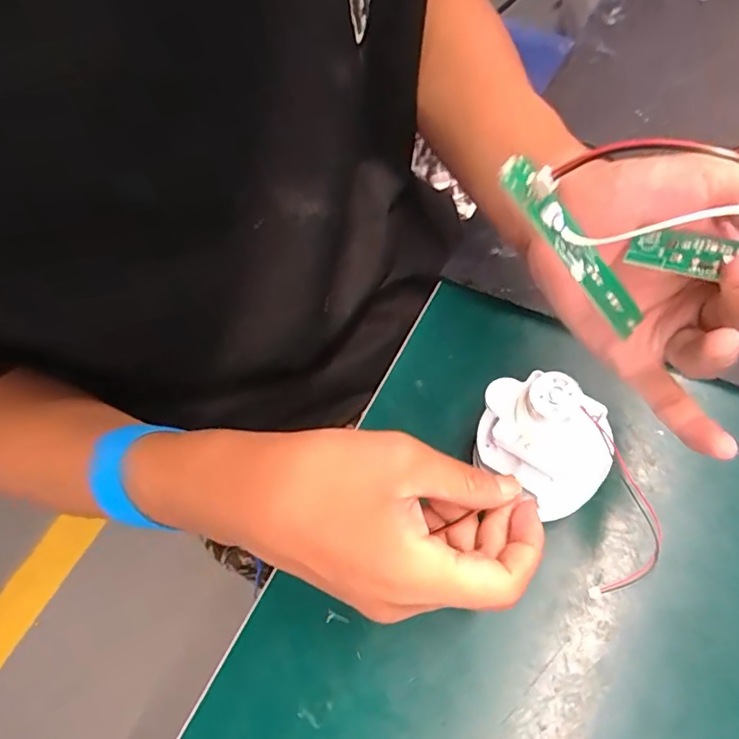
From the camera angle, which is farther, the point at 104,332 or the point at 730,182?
the point at 104,332

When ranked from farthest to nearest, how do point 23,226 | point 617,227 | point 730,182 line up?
point 23,226, point 617,227, point 730,182

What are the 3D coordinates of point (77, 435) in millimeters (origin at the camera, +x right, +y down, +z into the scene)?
(-138, 36, 281)

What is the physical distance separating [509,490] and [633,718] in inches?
5.23

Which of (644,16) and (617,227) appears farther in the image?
(644,16)

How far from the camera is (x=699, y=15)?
485 millimetres

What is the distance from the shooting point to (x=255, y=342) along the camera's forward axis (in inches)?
12.81

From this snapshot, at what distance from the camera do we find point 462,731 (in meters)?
0.232

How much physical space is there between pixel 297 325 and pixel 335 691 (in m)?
0.205

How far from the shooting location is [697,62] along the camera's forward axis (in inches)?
18.21

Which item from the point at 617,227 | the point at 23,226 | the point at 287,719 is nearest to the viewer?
the point at 617,227

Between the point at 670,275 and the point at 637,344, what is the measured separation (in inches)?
1.25

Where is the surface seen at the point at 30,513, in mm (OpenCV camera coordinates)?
(-1047, 484, 1816)

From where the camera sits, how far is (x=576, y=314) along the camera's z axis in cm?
24.2

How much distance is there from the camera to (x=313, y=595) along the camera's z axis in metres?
0.277

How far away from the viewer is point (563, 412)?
22.2cm

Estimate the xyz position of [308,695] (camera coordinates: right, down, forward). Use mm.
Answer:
(-29, 167, 253)

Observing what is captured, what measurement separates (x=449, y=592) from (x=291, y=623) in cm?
12.6

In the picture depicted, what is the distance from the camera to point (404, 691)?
0.248 metres

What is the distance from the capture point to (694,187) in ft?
0.652

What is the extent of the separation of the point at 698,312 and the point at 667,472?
0.118m

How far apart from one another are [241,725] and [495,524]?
0.530 ft

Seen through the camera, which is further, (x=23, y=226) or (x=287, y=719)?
(x=23, y=226)
